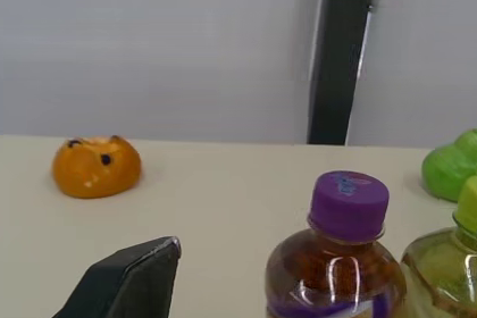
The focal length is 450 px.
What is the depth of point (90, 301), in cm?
6.8
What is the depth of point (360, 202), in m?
0.163
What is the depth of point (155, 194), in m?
0.460
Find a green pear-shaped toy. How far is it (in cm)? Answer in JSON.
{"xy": [449, 165], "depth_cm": 50.7}
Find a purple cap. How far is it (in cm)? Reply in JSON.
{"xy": [348, 208], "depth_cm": 16.3}
